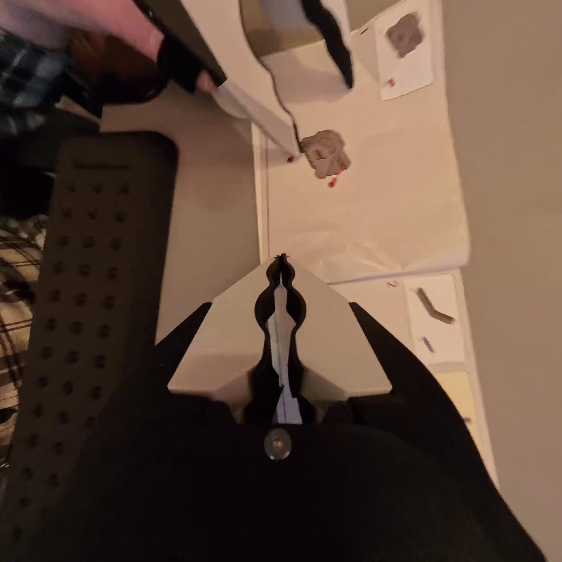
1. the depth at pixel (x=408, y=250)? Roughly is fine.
Approx. 6 in.
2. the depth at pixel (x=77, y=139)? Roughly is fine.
Approx. 7 in.
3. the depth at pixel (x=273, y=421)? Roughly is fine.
Approx. 6 in.
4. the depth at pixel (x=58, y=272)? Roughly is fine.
Approx. 7 in.
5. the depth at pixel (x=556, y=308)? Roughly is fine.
Approx. 5 in.
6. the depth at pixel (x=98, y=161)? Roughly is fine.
Approx. 7 in.
